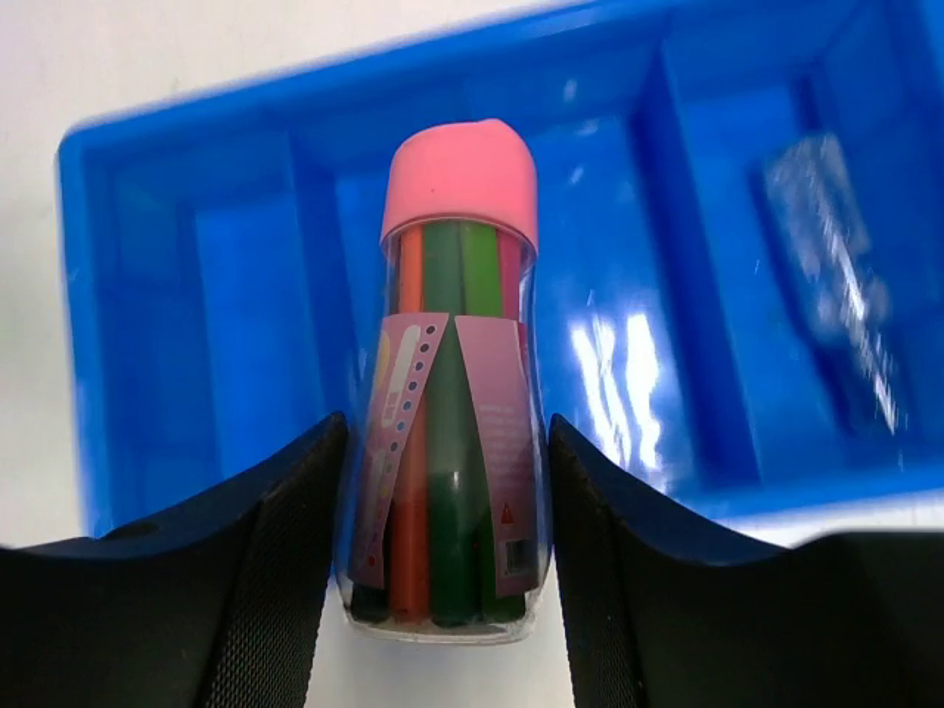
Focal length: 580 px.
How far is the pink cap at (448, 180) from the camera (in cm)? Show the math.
Real size ≈ 3.9 cm
Edges: (390, 177), (536, 186)
Apparent size = sqrt((536 - 390)^2 + (186 - 177)^2) = 146 px
Distance = focal length * real size / apparent size = 580 * 3.9 / 146 = 15.5 cm
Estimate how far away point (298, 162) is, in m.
0.259
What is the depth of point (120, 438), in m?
0.236
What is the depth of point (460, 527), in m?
0.115
